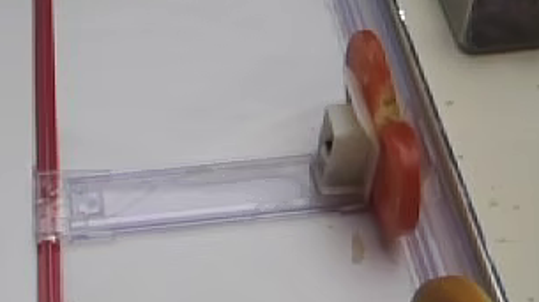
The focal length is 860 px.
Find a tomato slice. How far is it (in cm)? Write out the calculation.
Pixel: (396, 191)
Endpoints: (394, 239), (398, 121)
Size in pixels = √((398 - 394)² + (239 - 121)²) = 118 px
True size ≈ 4.9 cm
Distance = focal length · true size / size in pixels = 860 · 4.9 / 118 = 35.7 cm
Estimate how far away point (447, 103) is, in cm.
43.3
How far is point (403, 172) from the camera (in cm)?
34.6
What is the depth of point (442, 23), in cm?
46.4
